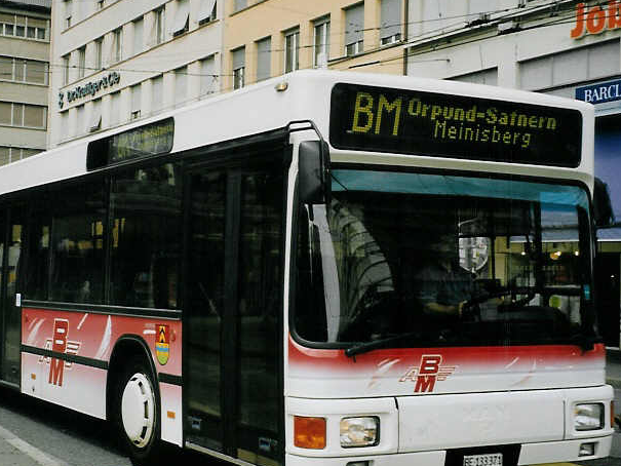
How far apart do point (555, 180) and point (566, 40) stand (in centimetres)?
1733

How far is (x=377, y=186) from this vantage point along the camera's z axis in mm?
6483

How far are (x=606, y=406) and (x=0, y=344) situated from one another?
294 inches

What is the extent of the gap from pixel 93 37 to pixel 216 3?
43.5ft

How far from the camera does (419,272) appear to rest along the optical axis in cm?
642

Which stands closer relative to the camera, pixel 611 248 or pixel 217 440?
pixel 217 440

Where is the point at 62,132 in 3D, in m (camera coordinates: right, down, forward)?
(-13.49, -5.44, 54.34)

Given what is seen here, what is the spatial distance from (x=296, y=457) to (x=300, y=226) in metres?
1.43

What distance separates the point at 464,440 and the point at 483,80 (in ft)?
67.2

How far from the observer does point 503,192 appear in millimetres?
6914

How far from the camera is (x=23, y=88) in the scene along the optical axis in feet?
228

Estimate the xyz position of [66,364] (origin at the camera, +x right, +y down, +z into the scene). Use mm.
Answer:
(-2432, 1315, 9986)

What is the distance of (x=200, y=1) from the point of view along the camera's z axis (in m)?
40.4

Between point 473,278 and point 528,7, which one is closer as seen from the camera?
point 473,278

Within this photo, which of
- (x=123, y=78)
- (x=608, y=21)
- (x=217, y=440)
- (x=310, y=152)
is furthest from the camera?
(x=123, y=78)

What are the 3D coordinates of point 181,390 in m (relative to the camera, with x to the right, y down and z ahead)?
(-0.99, 1.20, 7.70)

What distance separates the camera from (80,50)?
52.0m

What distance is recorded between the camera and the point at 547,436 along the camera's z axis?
6.80 meters

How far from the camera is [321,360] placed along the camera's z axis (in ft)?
20.4

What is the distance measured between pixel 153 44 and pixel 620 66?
85.4ft

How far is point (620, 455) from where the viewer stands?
973 cm

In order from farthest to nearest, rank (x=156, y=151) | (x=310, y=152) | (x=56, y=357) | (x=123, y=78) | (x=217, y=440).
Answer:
(x=123, y=78) > (x=56, y=357) > (x=156, y=151) > (x=217, y=440) > (x=310, y=152)

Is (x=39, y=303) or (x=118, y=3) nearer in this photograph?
(x=39, y=303)
